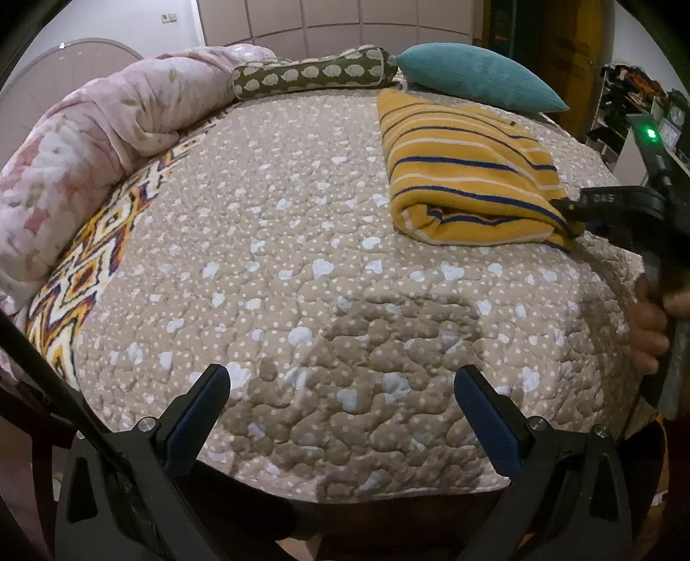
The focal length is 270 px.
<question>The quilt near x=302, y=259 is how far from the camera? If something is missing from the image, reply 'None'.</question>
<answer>0.204 meters</answer>
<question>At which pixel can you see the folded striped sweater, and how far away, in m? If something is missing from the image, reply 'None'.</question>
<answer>x=466, y=173, 0.190 meters</answer>
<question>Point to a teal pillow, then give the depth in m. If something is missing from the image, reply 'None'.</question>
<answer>x=475, y=78, 0.397 meters</answer>
